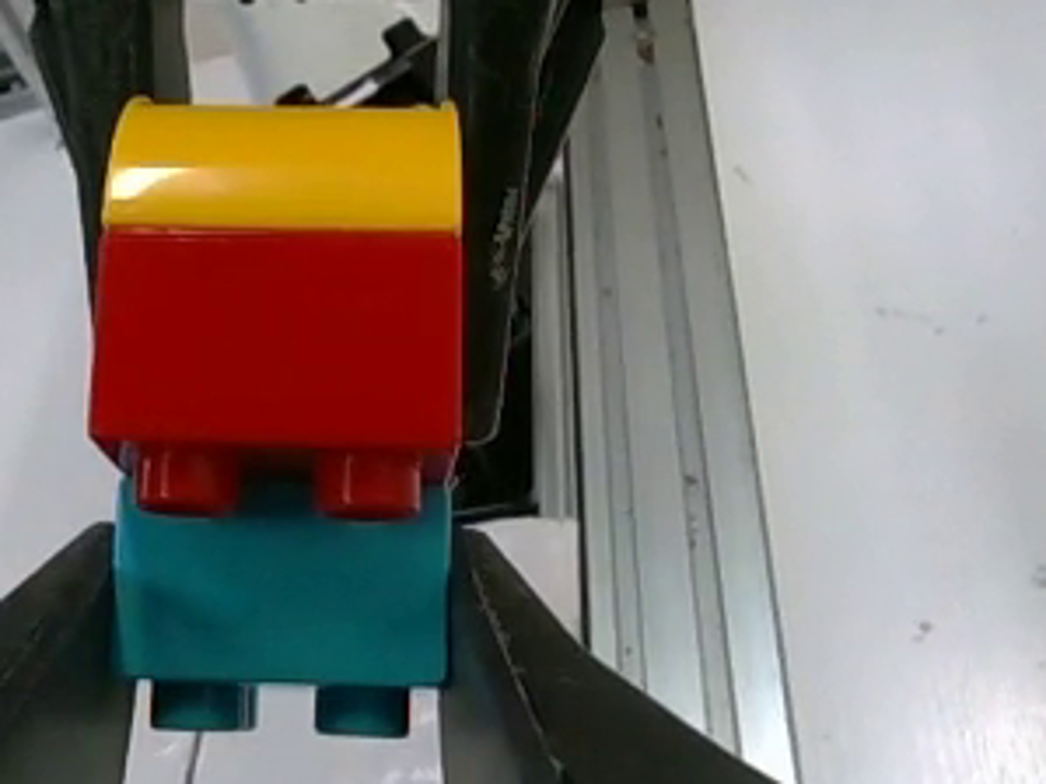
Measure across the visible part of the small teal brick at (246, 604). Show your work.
Actual span: about 3.0 cm
Edge pixels: (117, 601), (446, 611)
Apparent span = sqrt((446 - 117)^2 + (611 - 601)^2) = 329 px
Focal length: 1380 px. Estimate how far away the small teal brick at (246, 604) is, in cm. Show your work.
Distance = focal length * actual span / apparent span = 1380 * 3.0 / 329 = 12.6 cm
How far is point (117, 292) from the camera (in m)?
0.12
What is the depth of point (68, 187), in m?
0.83
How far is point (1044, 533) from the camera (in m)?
0.45
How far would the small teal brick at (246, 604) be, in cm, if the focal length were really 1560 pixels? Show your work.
Distance = focal length * actual span / apparent span = 1560 * 3.0 / 329 = 14.2 cm
